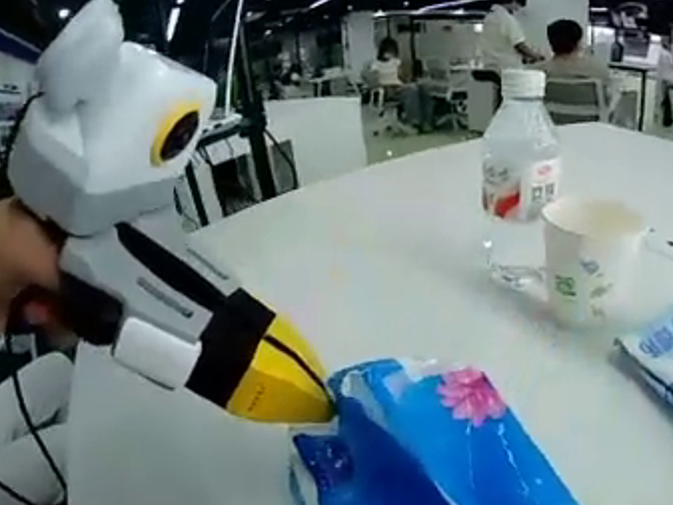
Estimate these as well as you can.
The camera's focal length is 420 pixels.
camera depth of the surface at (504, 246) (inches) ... 12.9
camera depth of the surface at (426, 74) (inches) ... 186.5
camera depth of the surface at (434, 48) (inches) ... 195.3
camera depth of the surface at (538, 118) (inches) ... 11.0
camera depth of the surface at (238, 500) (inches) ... 8.4
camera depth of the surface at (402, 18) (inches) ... 209.2
